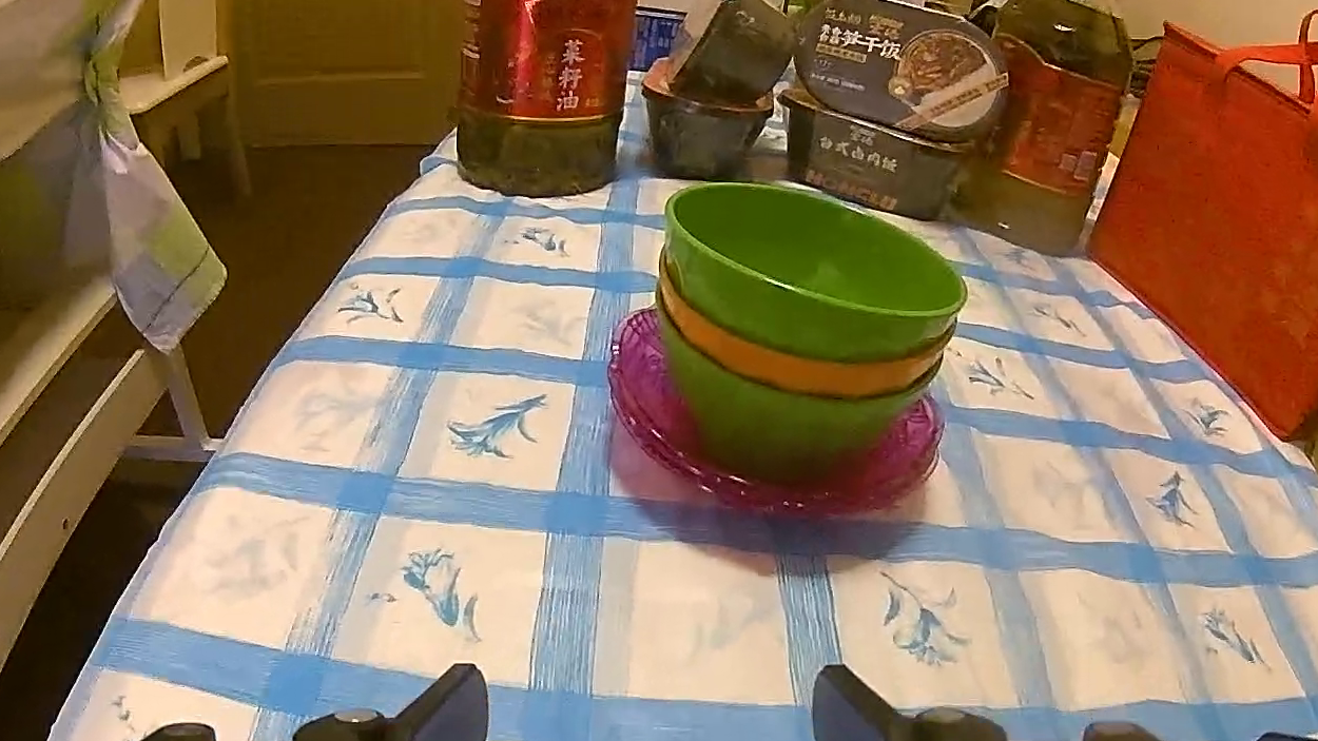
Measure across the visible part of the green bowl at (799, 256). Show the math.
Physical span ≈ 13.1 cm
Opposite edges: (667, 222), (945, 329)
Span in the image = √((945 - 667)² + (329 - 222)²) = 298 px
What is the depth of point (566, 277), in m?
0.559
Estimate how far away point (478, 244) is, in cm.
58.6
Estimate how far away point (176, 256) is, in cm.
77.7
